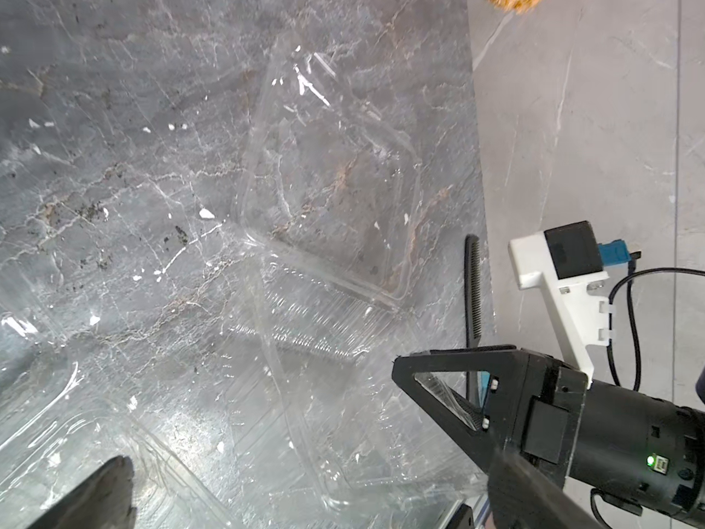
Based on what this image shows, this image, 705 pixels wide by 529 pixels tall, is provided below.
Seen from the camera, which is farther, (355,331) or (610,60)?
(610,60)

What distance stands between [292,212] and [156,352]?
0.120 meters

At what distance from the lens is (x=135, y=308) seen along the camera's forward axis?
6.84 inches

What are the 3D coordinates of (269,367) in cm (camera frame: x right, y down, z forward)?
(-5.6, 6.4, 23.7)

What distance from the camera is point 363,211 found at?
0.308 metres

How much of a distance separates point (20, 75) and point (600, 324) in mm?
297

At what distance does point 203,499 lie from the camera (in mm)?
202

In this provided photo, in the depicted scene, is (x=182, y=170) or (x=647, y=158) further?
(x=647, y=158)

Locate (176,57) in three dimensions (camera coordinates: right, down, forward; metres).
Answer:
(-0.094, -0.103, 0.188)

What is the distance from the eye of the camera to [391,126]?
0.336 m

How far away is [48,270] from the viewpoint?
14.6 centimetres

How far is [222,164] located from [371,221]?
142mm

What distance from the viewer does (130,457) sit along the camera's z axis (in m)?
0.172

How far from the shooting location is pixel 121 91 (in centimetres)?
16.8

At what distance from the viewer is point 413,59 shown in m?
0.362

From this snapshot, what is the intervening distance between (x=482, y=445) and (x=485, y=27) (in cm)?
49.3

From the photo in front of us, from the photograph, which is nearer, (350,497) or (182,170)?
(182,170)
